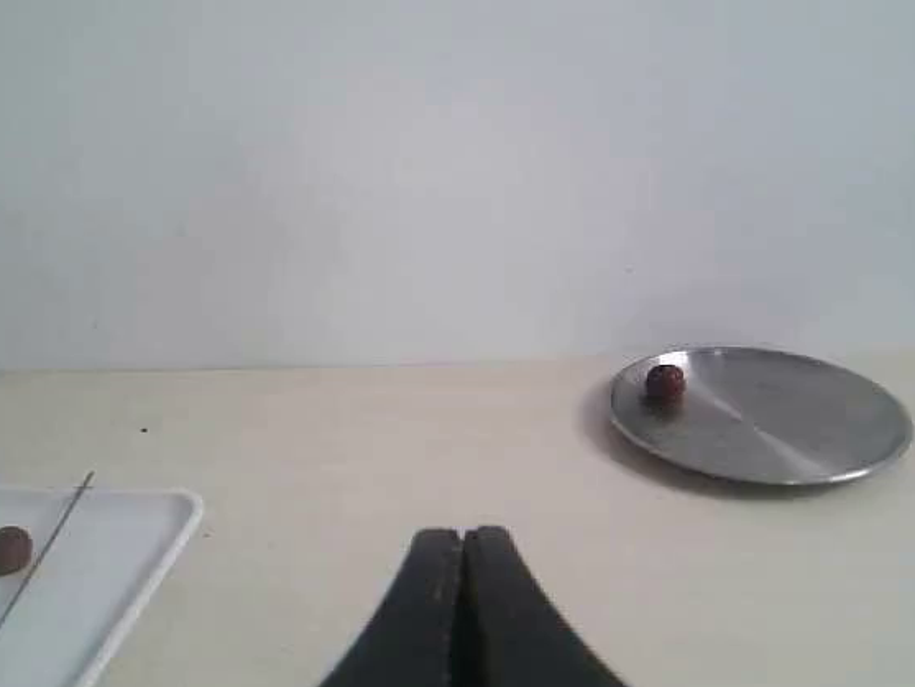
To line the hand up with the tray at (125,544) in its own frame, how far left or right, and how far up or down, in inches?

7.5 in left, then 7.8 in down

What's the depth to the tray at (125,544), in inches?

19.1 in

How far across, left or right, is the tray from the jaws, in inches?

7.5 in left

